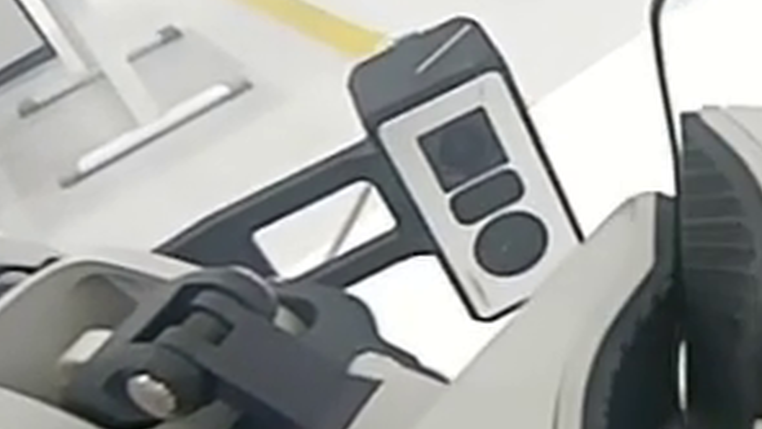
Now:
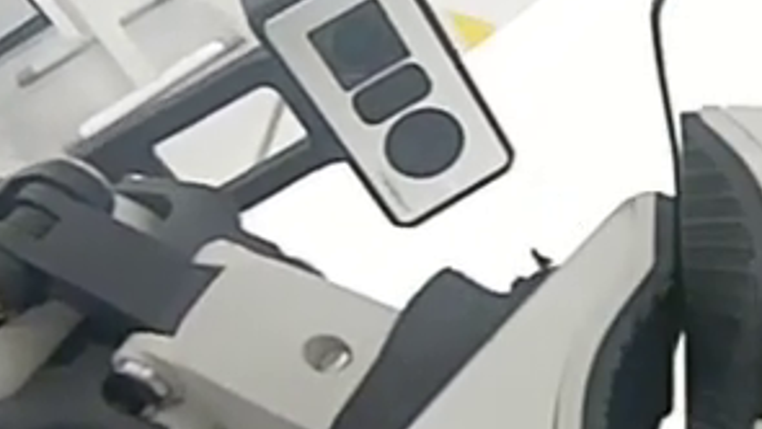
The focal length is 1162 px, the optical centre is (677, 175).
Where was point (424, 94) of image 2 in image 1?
[516, 198]
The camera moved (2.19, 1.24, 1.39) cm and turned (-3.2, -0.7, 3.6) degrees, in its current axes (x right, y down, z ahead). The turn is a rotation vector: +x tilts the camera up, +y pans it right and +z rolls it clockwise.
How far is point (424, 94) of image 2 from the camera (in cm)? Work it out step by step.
Match in image 1: (516, 198)
Lens distortion: small
Without the rotation = (516, 198) rotated by (3.2, 0.7, -3.6) degrees = (530, 143)
Parallax in x = 530 - 424 = 106 px
Pixels from centre = 530 - 677 = -147 px
Depth = (focal length * move right - pixels from centre * move ahead) / parallax = (1162 * 2.19 - (-147) * 1.39) / 106 = (2544.78 - (-204.33)) / 106 = 2749.11 / 106 = 25.9 cm
